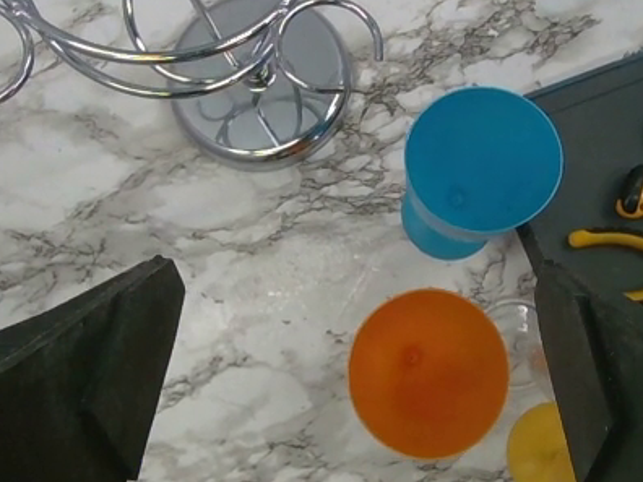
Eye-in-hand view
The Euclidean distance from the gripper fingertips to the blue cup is 22.6 cm.
